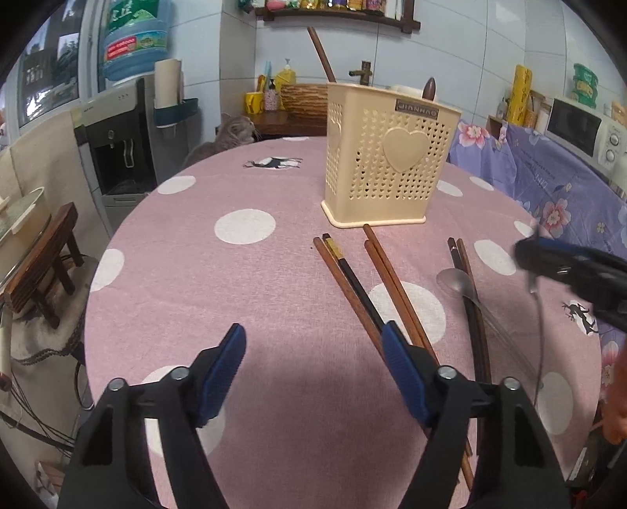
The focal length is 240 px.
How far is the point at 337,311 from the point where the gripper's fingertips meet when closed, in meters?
0.056

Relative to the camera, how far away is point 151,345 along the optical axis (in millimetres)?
145

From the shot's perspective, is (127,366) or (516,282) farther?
(516,282)

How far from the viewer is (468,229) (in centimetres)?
29.1

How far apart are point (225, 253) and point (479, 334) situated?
0.808ft

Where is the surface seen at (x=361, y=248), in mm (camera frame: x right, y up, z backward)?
(48, 14, -241)

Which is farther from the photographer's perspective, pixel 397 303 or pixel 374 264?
pixel 374 264

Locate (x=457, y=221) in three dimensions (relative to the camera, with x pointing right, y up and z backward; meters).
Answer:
(0.209, 0.060, -0.303)

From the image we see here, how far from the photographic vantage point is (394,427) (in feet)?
0.386

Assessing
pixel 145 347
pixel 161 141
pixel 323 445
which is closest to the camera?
pixel 323 445

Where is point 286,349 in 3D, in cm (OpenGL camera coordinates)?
(-1.9, -5.9, -15.7)

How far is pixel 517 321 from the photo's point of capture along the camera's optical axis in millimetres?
175

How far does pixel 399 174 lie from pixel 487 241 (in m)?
0.173

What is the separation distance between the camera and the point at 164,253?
218 millimetres

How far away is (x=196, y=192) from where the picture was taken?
31.7 centimetres

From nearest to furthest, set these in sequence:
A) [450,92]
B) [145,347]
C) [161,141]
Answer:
[145,347], [161,141], [450,92]

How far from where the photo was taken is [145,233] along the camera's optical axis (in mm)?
242

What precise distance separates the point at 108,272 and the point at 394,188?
1.079 ft

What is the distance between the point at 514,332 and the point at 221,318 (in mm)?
267

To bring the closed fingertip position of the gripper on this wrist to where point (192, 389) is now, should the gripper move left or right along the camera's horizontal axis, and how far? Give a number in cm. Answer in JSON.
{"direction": "left", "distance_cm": 4.0}

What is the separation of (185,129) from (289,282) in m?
0.917

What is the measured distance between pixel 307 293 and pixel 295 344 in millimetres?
48

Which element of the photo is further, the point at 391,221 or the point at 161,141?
the point at 161,141

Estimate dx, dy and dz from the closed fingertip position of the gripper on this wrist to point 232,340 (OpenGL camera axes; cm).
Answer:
(-3.5, 0.2, 3.5)

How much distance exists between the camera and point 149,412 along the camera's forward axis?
54 millimetres

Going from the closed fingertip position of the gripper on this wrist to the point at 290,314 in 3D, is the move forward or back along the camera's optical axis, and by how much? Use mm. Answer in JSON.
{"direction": "forward", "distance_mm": 48}

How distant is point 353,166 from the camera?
21.6 centimetres
